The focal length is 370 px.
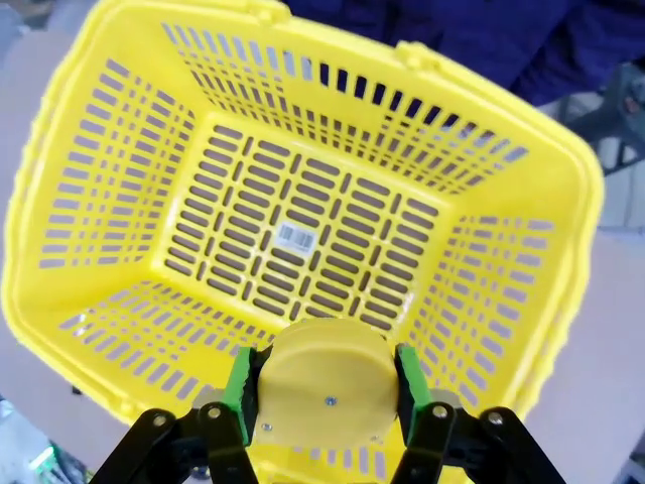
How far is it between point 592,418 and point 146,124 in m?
0.63

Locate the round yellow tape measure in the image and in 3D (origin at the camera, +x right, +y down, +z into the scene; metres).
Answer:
(325, 375), at (0.001, 0.042, 0.120)

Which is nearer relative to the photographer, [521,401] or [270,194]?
[521,401]

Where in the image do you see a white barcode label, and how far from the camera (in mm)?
[296,234], 362 mm

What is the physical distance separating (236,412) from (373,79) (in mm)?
185

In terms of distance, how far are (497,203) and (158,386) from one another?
0.931ft

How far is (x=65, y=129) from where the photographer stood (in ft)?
0.65

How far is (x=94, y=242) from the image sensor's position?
271mm

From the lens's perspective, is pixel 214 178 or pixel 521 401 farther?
pixel 214 178

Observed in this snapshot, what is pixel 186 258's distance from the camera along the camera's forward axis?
1.232 feet

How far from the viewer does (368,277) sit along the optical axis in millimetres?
365

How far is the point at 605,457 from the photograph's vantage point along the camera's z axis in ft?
1.21

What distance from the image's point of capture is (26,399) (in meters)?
0.41

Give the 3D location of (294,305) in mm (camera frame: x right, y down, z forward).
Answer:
(-28, 54, 368)

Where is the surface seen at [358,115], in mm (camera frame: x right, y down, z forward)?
(26, -98, 252)

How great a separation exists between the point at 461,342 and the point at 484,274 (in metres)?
0.05

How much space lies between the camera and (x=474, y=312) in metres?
0.25

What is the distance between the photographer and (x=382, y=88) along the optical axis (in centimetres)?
21.6

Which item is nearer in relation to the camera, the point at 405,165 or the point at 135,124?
the point at 135,124
